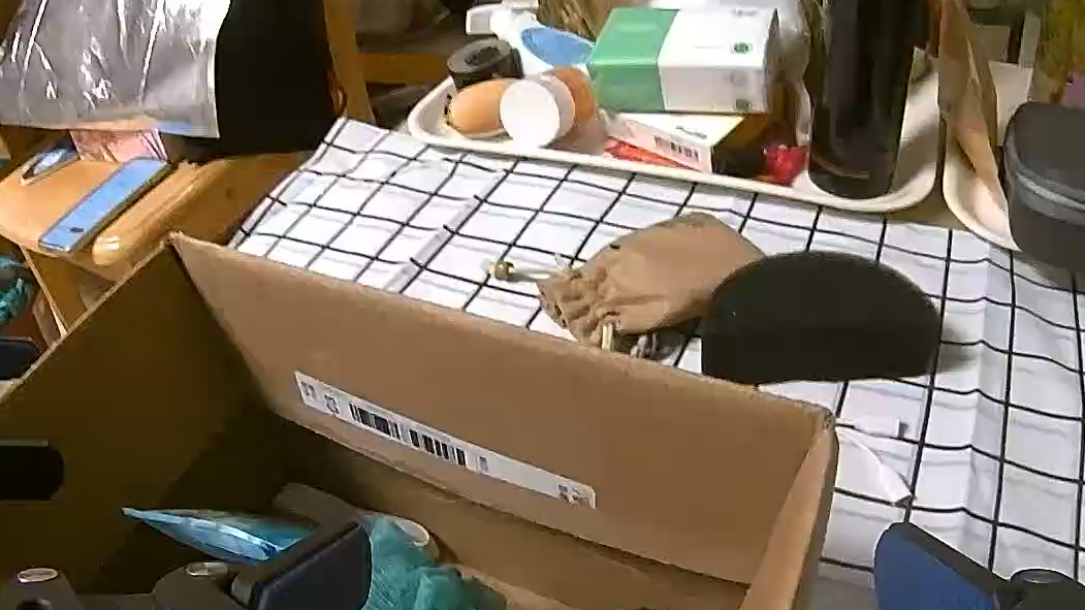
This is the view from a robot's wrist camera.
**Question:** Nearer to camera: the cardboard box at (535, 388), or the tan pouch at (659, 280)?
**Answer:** cardboard box

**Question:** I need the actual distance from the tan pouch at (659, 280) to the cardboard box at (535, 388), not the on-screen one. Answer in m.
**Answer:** 0.225

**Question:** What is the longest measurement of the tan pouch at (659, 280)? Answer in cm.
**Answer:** 12.9

